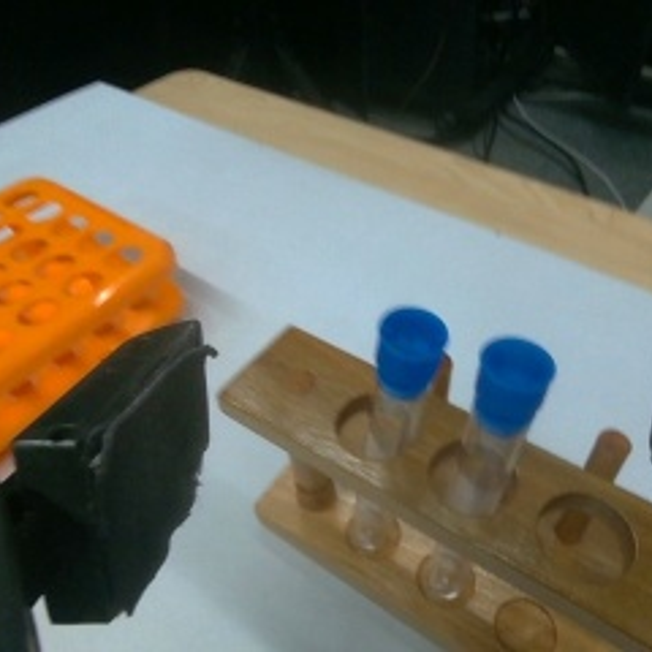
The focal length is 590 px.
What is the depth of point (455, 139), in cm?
166.7
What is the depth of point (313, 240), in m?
0.361
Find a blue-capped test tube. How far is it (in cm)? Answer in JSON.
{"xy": [517, 368], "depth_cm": 12.9}
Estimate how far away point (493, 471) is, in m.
0.144
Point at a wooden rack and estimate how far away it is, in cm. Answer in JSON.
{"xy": [607, 577], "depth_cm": 13.5}
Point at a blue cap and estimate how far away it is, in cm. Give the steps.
Position in the image: (414, 332)
Edge pixels: (403, 398), (417, 307)
Span in the image = √((417 - 403)² + (398 - 307)²) = 92 px
Real span ≈ 2.2 cm
Depth = focal length · real span / span in the image = 590 · 2.2 / 92 = 14.1 cm
